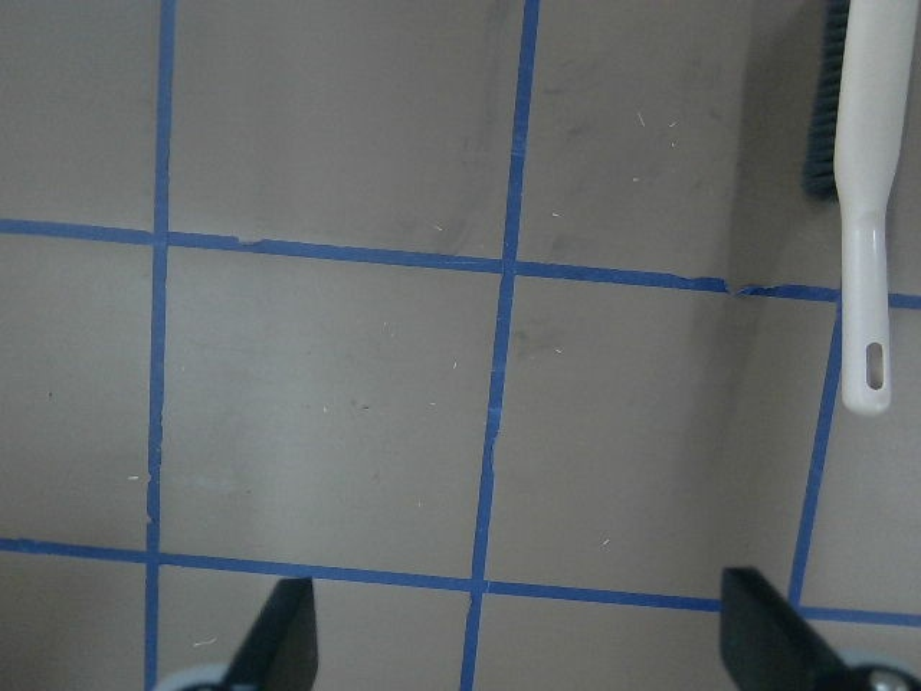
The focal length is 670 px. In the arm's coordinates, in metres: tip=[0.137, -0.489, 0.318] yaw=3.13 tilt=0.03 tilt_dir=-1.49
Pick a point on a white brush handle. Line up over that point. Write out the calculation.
White brush handle: pixel (881, 25)
Spot straight below the gripper: (485, 394)
Offset right in the picture ≈ 0.233 m
Offset up in the picture ≈ 0.223 m
Picture right, in the arm's axes = (cos(yaw), sin(yaw)) = (cos(3.13), sin(3.13)) = (-1.000, 0.012)
Picture up, in the arm's axes = (-sin(yaw), cos(yaw)) = (-0.012, -1.000)
Move = offset right × picture right + offset up × picture up = 0.233 × (-1.000, 0.012) + 0.223 × (-0.012, -1.000) = (-0.236, -0.220) m
New position = tip + move = (0.137, -0.489) + (-0.236, -0.220) = (-0.099, -0.709) m
Distance to move = √((-0.236)² + (-0.220)²) = 0.323 m
Lined up before the move (within 0.02 m)? 0.323 ≥ 0.02, so no
